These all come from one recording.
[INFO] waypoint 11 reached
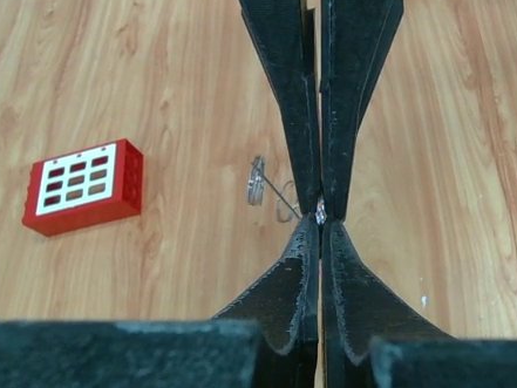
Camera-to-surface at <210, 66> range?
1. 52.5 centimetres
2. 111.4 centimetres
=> 1. 52.5 centimetres
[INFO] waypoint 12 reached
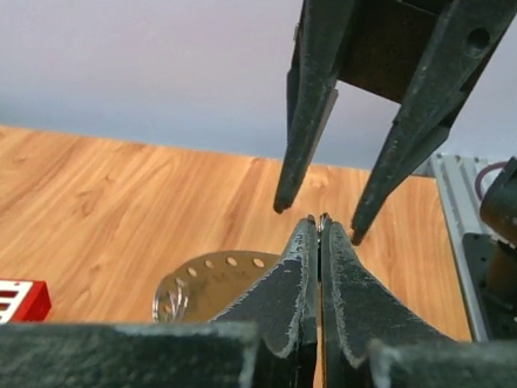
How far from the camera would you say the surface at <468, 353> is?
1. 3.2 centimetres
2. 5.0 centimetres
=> 1. 3.2 centimetres
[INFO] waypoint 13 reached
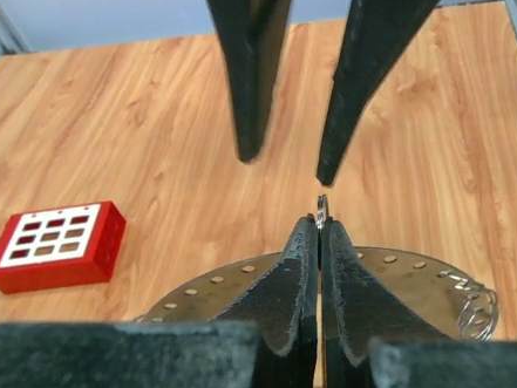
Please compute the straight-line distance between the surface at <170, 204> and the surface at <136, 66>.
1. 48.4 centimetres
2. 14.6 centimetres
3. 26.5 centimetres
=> 3. 26.5 centimetres
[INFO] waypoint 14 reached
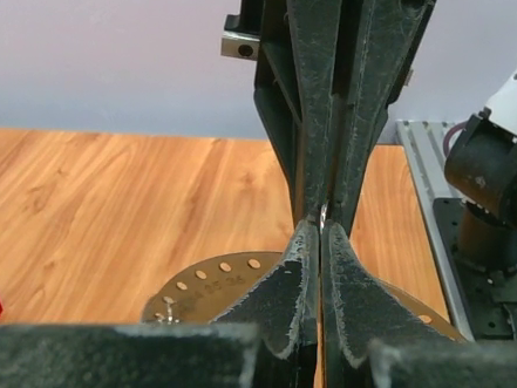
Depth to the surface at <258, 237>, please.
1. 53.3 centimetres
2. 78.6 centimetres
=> 1. 53.3 centimetres
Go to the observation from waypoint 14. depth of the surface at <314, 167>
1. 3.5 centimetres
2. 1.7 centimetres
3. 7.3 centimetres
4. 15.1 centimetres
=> 4. 15.1 centimetres
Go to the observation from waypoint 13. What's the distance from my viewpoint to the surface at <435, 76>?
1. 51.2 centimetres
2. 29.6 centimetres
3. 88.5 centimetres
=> 1. 51.2 centimetres
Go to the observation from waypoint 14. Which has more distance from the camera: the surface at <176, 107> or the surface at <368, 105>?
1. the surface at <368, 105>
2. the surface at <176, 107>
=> 2. the surface at <176, 107>
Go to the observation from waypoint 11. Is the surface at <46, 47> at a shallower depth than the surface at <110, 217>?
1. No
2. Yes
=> 1. No
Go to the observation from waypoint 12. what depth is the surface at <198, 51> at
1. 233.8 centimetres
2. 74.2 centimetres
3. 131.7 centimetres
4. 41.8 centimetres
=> 2. 74.2 centimetres
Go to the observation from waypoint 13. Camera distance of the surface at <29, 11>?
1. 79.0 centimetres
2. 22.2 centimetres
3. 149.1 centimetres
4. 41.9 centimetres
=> 1. 79.0 centimetres
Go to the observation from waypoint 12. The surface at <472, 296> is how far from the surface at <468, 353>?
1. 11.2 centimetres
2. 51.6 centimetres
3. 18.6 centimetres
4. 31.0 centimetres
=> 2. 51.6 centimetres
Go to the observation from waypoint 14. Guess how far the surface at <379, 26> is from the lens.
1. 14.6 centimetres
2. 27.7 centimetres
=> 1. 14.6 centimetres
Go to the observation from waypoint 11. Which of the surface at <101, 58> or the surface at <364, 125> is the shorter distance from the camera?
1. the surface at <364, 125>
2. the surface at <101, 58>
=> 1. the surface at <364, 125>
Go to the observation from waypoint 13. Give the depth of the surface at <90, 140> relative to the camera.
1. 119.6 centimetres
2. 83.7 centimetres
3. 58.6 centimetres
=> 3. 58.6 centimetres
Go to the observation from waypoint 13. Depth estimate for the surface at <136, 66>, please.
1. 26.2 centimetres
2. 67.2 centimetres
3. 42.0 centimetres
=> 2. 67.2 centimetres
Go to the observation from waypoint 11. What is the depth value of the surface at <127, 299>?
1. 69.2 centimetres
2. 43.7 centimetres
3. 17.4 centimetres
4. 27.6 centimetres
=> 2. 43.7 centimetres
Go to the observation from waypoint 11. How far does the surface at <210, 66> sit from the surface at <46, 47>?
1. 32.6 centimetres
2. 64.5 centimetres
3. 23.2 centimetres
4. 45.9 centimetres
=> 3. 23.2 centimetres
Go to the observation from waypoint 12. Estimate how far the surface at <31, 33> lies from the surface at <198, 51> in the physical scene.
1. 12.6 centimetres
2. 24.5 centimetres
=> 2. 24.5 centimetres
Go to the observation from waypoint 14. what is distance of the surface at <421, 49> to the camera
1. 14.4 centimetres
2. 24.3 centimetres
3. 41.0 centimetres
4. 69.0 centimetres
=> 4. 69.0 centimetres
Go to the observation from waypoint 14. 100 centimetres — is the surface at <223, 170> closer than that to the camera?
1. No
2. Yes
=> 2. Yes
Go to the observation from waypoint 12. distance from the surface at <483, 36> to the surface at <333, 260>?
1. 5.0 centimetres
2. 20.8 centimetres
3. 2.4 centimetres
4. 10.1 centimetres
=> 4. 10.1 centimetres
